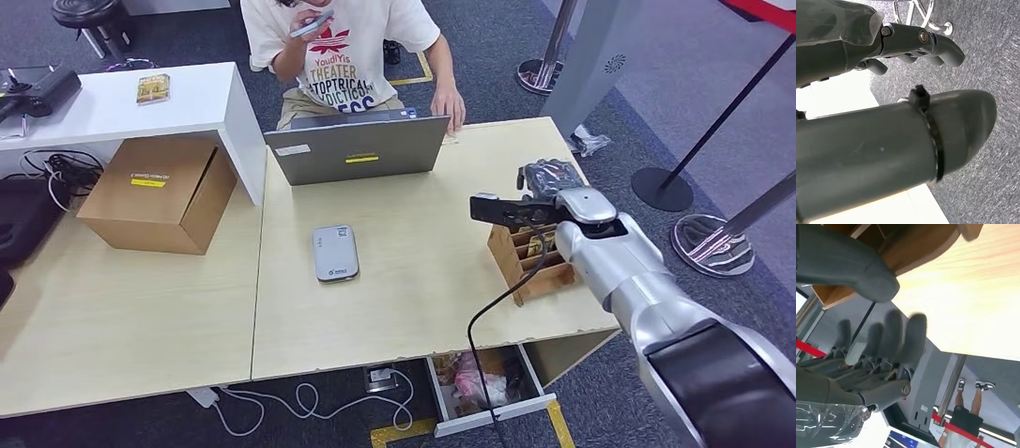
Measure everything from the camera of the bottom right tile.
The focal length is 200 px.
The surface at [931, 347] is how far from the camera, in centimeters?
~131.6 cm
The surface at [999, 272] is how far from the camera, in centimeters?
~24.7 cm
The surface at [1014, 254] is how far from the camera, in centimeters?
~22.0 cm
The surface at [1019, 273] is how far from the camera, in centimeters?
~23.7 cm
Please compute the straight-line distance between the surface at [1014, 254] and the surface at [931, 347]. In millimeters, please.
~1109 mm
